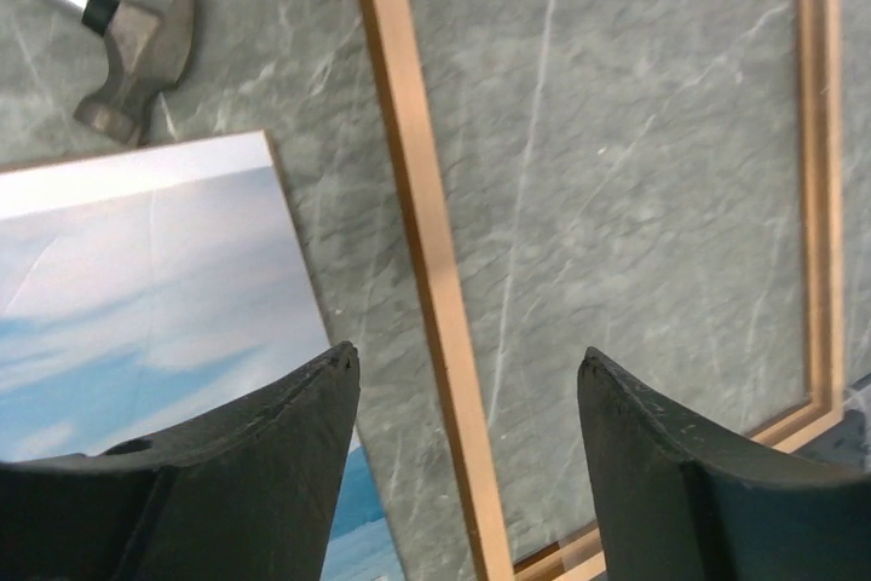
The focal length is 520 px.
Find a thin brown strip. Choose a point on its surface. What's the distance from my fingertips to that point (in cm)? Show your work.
Where the fingertips would meet: pixel (468, 355), depth ≈ 14.9 cm
Thin brown strip: pixel (450, 380), depth ≈ 25.9 cm
Forward = object depth − fingertip depth = 25.9 − 14.9 = 11.0 cm
Right of the fingertips ≈ -1.3 cm
Down from the fingertips ≈ 2.6 cm
Total distance = √(forward² + right² + down²) = √(11.0² + (-1.3)² + 2.6²) = 11.4 cm
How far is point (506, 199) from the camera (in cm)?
27.8
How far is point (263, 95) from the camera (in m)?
0.217
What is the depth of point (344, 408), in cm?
13.1
